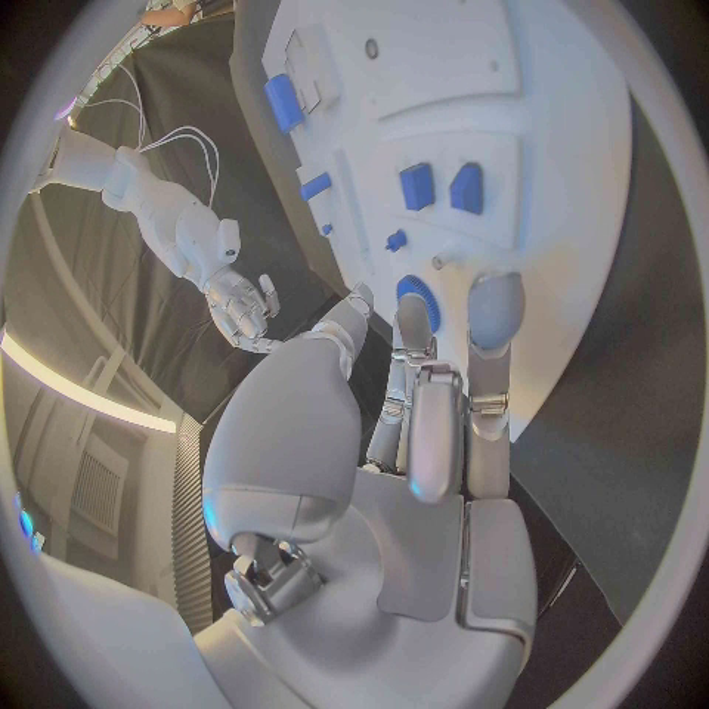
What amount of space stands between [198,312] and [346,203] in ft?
4.040

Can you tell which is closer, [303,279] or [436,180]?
[436,180]

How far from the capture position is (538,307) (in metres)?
0.094

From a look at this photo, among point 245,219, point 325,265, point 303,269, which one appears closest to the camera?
point 325,265

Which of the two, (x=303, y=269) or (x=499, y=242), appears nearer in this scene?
(x=499, y=242)

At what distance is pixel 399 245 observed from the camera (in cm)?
17.7

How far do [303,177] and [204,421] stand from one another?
164.1 cm

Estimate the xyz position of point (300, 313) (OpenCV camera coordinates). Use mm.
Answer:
(-402, -237, 1353)

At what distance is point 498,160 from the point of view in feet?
0.218

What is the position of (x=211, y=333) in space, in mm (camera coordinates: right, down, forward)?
(-933, -119, 1081)

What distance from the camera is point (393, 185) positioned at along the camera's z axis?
0.145m

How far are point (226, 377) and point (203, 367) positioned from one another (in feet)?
0.593

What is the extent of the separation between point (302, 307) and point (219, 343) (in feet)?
1.951

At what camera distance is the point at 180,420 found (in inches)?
58.69

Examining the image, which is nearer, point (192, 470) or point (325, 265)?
point (325, 265)

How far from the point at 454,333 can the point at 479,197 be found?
0.116 m

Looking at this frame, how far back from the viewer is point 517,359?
0.424 ft

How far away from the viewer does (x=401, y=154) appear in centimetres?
11.8

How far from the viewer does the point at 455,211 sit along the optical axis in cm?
10.7

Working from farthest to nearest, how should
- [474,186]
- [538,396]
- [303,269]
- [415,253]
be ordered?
[303,269], [415,253], [538,396], [474,186]

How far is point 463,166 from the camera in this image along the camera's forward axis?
8.4 centimetres

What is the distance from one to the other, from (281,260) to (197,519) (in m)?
1.399

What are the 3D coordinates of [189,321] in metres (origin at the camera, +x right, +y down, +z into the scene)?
(-1.035, -0.173, 0.974)
